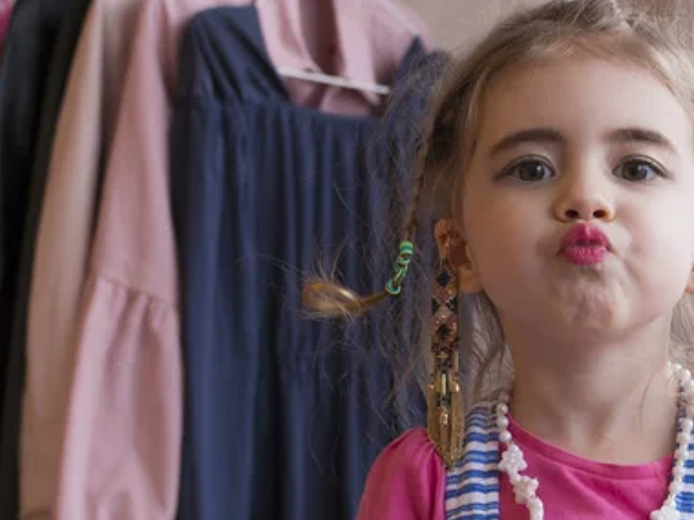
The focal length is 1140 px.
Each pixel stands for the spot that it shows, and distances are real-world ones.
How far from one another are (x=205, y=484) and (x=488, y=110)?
0.62 meters

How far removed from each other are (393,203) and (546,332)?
35 centimetres

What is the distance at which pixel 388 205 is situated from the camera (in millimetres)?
1107

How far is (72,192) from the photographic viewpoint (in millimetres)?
1246

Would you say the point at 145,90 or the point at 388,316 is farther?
the point at 145,90

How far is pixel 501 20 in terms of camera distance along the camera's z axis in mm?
805

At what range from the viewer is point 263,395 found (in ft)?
4.11

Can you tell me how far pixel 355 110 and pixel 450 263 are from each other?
0.65 metres

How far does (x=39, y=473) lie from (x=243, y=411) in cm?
22

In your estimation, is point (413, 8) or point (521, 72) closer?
point (521, 72)

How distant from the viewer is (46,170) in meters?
1.30

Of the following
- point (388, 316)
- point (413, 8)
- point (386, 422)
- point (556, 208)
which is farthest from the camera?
point (413, 8)

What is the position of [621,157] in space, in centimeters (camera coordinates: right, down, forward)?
(16, -6, 66)

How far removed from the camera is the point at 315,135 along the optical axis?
128cm

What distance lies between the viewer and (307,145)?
4.17 feet

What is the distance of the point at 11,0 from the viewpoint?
1404mm

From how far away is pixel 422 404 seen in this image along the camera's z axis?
1.12 metres

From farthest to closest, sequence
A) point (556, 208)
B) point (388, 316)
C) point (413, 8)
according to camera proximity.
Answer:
point (413, 8) > point (388, 316) > point (556, 208)

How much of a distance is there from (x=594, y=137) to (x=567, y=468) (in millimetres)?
199

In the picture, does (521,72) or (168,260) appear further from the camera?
(168,260)

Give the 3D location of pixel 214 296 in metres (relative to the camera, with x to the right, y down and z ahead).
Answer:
(-0.14, 0.04, 1.23)

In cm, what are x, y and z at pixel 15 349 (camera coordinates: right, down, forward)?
(-36, 10, 128)

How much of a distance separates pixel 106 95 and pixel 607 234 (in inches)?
32.1
